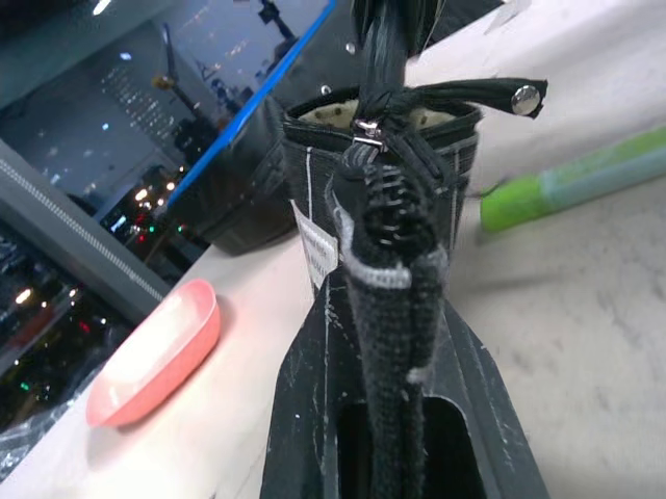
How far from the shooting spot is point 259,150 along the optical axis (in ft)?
1.36

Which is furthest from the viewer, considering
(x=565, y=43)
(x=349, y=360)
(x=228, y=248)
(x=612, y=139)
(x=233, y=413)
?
(x=228, y=248)

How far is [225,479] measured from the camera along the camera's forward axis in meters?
0.24

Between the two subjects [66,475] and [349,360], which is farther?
[66,475]

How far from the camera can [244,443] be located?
0.821 ft

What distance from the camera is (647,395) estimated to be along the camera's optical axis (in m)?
0.13

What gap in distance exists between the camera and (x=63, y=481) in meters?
0.39

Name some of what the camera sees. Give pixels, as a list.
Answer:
- black grid-lined fabric pouch (416, 156)

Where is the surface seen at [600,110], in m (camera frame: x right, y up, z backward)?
(0.166, 0.089, -0.252)

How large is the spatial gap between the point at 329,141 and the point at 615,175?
0.537ft

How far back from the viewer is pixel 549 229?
20.9 centimetres

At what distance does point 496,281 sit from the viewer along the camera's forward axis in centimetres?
20.7

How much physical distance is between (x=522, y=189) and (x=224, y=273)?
1.313ft

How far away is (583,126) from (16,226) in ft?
2.96

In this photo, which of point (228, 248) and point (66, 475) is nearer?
point (66, 475)

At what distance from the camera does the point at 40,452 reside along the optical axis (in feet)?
1.61

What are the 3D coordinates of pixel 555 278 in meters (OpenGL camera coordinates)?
(0.100, -0.011, -0.185)

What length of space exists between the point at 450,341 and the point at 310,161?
3.00 inches
